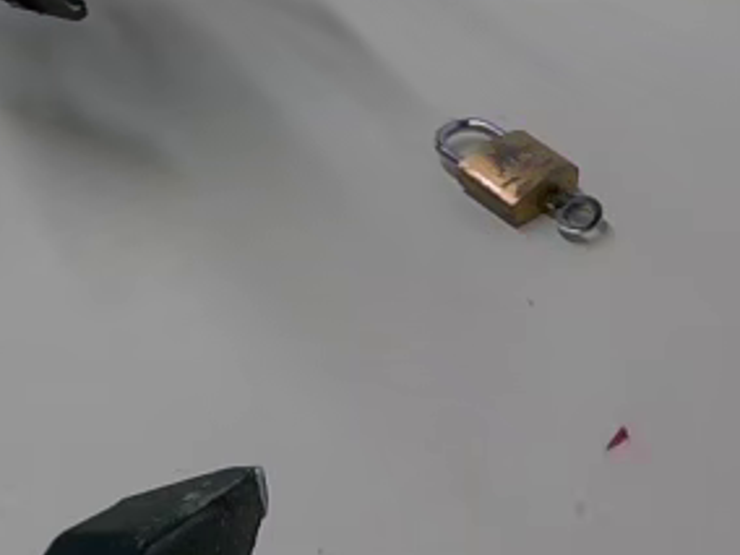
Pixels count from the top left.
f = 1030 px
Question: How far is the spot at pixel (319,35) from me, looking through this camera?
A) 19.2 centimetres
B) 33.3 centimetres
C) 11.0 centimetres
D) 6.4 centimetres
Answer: B) 33.3 centimetres

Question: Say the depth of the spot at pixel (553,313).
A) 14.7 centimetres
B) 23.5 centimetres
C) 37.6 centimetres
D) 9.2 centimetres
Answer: B) 23.5 centimetres

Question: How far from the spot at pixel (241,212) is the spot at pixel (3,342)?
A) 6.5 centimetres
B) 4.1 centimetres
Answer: A) 6.5 centimetres

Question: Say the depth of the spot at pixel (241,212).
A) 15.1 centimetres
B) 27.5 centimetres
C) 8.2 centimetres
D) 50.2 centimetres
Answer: B) 27.5 centimetres

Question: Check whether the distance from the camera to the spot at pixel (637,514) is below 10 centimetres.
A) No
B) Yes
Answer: A) No

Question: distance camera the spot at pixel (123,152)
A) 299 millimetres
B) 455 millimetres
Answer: A) 299 millimetres

